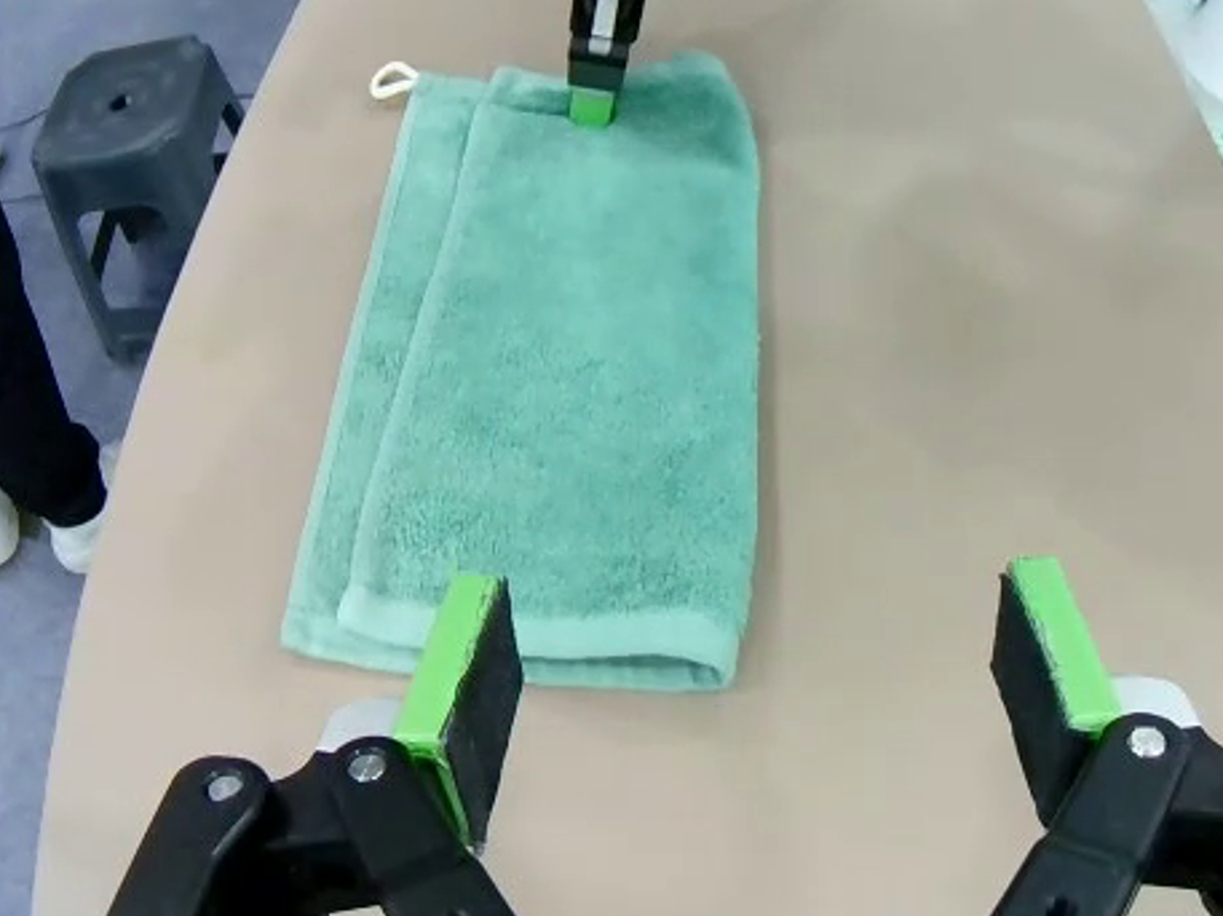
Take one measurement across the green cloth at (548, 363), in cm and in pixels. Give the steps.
Real size ~ 18.9 cm
Endpoints: (349, 348), (755, 379)
Apparent size = sqrt((755 - 349)**2 + (379 - 348)**2) = 407 px
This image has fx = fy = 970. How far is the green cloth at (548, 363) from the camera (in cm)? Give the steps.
Distance = focal length * real size / apparent size = 970 * 18.9 / 407 = 45.0 cm
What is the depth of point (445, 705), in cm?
10.5
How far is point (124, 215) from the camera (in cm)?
139.2
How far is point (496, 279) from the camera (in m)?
0.454
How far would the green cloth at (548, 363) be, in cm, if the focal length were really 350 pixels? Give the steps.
Distance = focal length * real size / apparent size = 350 * 18.9 / 407 = 16.3 cm
